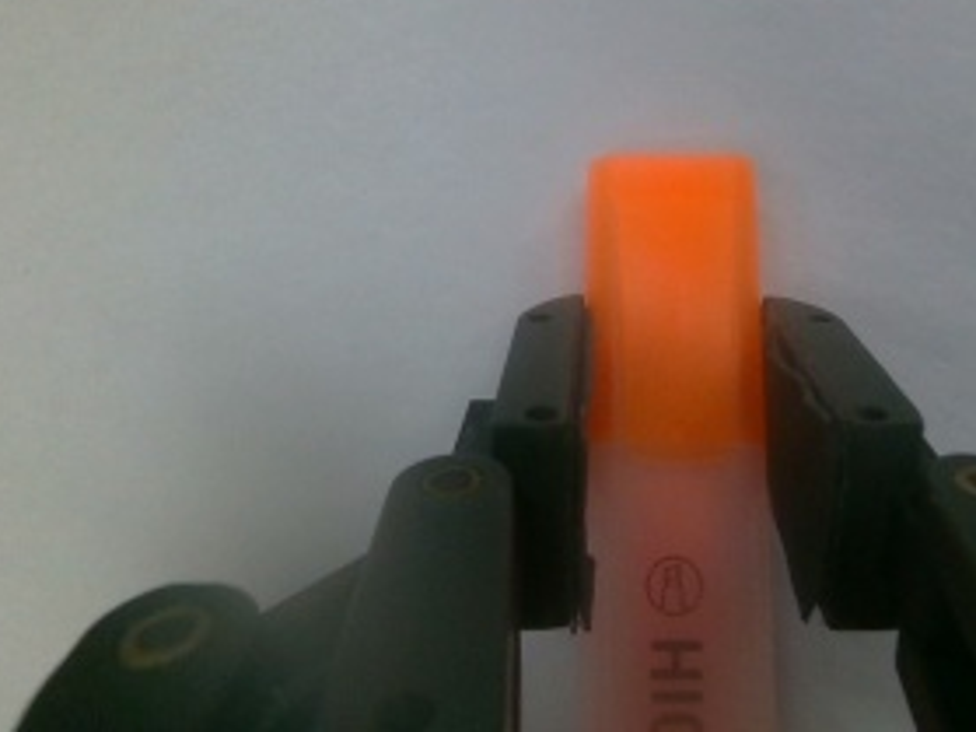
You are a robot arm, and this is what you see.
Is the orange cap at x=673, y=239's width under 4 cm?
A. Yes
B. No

A. Yes

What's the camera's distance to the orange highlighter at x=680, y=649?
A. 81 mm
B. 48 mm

A. 81 mm

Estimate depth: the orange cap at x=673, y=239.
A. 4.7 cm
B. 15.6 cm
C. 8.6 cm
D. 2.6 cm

C. 8.6 cm

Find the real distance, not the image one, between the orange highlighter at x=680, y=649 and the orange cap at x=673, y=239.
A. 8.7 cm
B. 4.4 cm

B. 4.4 cm

